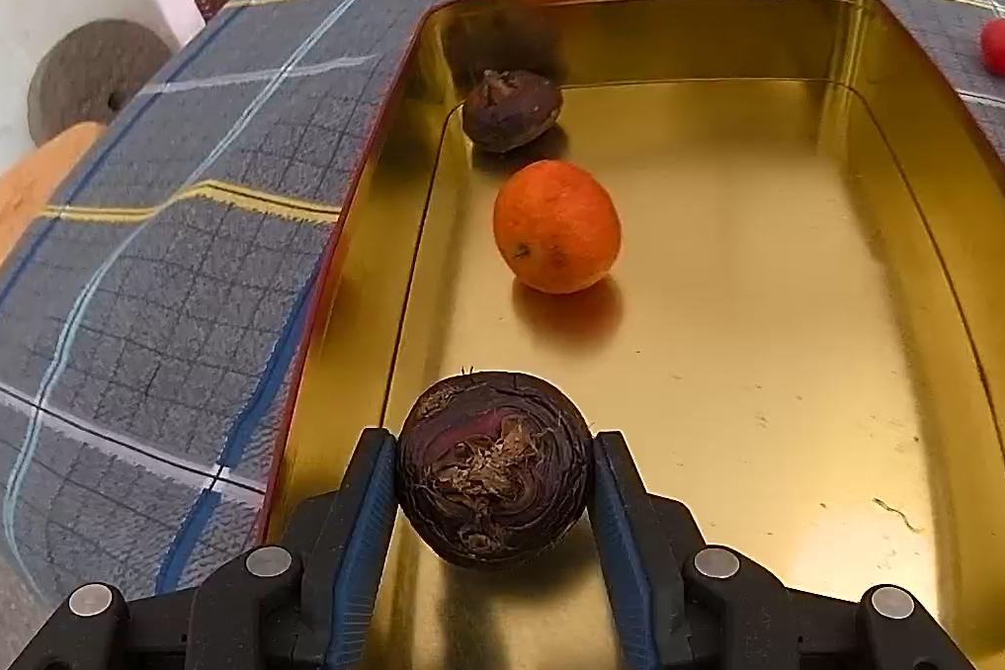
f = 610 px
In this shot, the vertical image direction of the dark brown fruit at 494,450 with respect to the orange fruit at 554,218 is down.
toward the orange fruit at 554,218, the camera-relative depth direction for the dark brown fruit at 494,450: farther
